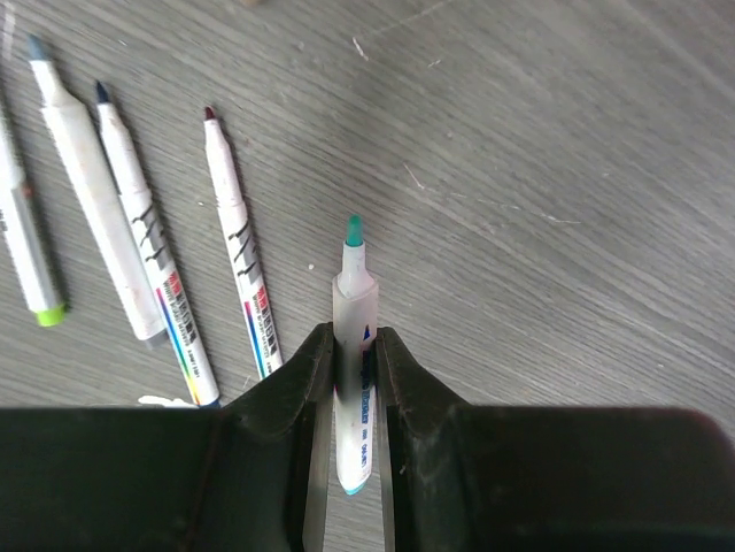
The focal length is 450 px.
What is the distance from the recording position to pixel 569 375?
21.8cm

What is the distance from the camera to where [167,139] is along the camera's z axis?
0.514ft

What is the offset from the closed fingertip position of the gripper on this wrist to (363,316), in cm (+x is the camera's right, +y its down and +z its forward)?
(0.3, -0.8, -2.6)

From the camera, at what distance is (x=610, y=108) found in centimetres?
16.6

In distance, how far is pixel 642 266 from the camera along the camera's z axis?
195 mm

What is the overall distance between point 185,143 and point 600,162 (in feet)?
0.511

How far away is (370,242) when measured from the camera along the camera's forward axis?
0.179 metres

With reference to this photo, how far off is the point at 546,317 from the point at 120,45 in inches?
7.66

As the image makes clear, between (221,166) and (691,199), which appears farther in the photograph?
(691,199)

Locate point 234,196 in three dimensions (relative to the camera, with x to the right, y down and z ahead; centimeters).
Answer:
(-4.5, -3.0, 15.9)

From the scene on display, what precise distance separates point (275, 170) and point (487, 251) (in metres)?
0.090

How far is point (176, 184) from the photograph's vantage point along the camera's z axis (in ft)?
0.536

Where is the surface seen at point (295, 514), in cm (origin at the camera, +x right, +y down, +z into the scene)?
(-1.0, 3.4, 6.6)

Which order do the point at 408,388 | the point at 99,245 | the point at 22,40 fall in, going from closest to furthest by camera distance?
the point at 408,388 → the point at 22,40 → the point at 99,245

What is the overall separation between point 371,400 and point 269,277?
6.8cm

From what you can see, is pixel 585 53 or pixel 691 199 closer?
pixel 585 53

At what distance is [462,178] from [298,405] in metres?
0.121

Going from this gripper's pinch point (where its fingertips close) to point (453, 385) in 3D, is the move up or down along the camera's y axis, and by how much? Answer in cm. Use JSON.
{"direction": "down", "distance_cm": 3.2}

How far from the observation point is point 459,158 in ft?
0.554

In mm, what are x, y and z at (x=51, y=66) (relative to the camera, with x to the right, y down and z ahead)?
(-98, -67, 140)

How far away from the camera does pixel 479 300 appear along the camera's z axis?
0.195 metres

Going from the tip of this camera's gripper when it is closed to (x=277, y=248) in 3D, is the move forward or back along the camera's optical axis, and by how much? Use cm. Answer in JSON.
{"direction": "forward", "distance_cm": 2.8}

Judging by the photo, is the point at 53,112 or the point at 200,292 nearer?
the point at 53,112

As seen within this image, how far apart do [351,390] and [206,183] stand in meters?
0.091

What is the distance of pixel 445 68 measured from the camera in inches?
6.11

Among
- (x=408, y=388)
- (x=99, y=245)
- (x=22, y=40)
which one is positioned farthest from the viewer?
(x=99, y=245)

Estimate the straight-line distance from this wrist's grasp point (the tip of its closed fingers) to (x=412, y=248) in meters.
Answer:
0.051
